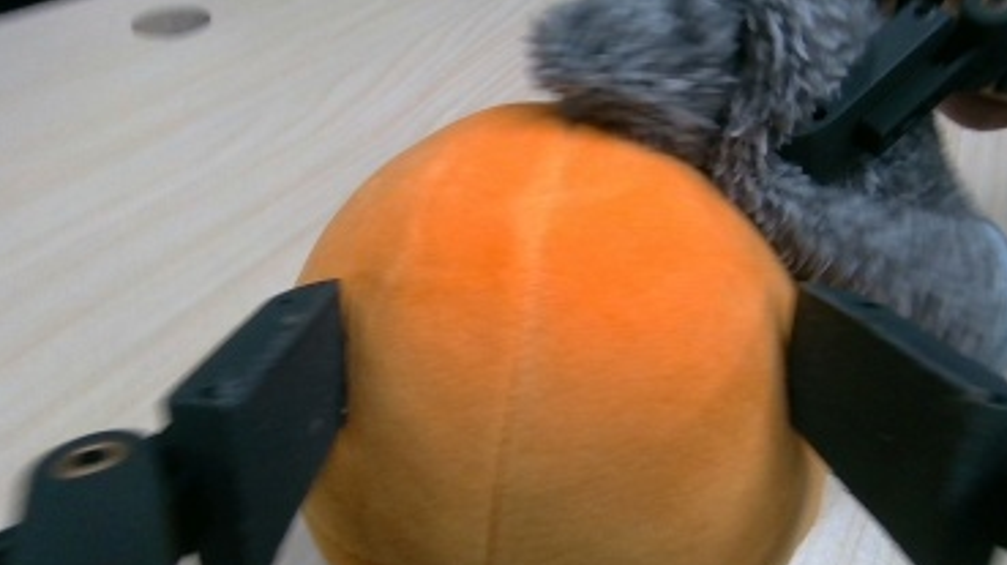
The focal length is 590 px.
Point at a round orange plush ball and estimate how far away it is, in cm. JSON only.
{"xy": [571, 462], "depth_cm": 7.8}
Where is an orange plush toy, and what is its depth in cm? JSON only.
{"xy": [566, 255], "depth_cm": 8.3}
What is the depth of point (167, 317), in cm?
22.0
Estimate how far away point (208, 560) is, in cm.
6.4
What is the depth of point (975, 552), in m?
0.07
